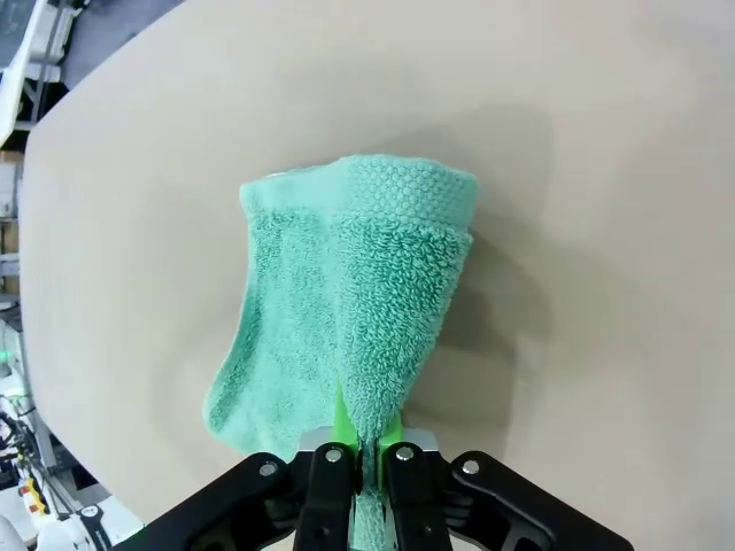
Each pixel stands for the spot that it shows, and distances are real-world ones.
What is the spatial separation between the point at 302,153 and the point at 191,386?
0.21 meters

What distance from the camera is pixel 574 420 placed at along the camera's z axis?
17.3cm

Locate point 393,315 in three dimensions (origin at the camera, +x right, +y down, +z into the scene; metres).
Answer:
(0.007, 0.009, 0.124)

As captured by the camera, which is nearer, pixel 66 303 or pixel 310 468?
pixel 310 468

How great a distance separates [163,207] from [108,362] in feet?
0.71

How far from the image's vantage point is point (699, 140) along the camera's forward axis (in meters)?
0.13

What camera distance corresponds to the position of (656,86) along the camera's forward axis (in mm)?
141

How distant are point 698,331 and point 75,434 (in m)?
0.77

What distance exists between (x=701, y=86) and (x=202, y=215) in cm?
32.4

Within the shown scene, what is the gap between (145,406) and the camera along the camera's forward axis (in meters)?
0.37

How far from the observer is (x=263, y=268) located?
20.7 centimetres

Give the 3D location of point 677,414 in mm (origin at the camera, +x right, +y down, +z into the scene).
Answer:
(142, 61, 147)

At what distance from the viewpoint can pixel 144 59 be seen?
0.34m

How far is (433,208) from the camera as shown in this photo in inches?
4.72

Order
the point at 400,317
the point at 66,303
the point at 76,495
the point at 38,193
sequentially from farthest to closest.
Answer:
the point at 76,495, the point at 38,193, the point at 66,303, the point at 400,317

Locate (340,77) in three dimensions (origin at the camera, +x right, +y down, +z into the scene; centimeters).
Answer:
(-1.7, -12.2, 22.5)

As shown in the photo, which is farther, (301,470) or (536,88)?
(536,88)

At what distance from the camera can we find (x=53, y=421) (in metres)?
0.59

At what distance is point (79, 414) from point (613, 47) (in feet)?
2.34

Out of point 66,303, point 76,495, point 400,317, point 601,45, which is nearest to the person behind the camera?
point 400,317

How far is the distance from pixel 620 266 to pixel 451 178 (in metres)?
0.10

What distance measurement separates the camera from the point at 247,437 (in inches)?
8.92

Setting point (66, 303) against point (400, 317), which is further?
point (66, 303)
